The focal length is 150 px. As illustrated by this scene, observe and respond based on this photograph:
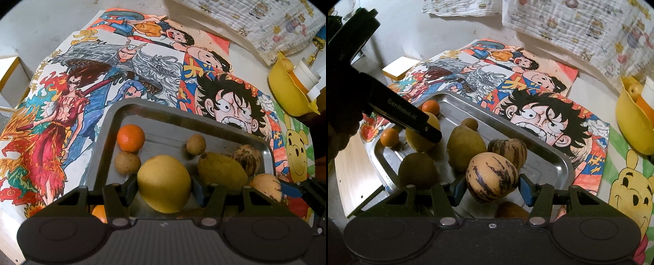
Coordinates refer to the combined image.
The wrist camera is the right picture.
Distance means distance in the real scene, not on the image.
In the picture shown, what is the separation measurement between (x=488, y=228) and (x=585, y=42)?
17.44 inches

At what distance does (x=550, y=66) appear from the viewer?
40.1cm

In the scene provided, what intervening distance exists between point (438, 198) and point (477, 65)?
0.383 meters

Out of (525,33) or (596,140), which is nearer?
(596,140)

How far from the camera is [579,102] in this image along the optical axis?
318 millimetres

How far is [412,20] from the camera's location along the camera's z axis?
638mm

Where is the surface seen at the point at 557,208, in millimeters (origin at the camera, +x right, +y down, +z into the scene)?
(80, 85, 166)

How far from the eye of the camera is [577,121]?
0.275 metres

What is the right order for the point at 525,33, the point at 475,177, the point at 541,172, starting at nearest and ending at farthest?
the point at 475,177, the point at 541,172, the point at 525,33

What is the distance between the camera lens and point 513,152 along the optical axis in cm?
18.2

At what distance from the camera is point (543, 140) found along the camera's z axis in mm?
249

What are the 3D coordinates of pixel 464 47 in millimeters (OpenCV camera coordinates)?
(-104, -333, 467)

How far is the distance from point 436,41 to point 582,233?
0.929m

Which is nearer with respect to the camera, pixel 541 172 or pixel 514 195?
pixel 514 195

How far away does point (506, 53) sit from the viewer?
1.404 feet

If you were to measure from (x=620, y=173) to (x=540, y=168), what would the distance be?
0.177 meters

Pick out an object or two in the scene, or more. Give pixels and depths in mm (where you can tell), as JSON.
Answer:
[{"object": "yellow bowl", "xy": [633, 126]}, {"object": "white box", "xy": [399, 66], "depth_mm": 869}, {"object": "printed cloth", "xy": [582, 26], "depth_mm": 255}, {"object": "steel tray", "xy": [562, 163], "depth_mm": 214}, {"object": "striped tan melon", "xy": [492, 176], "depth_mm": 119}]

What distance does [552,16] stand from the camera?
28.2cm
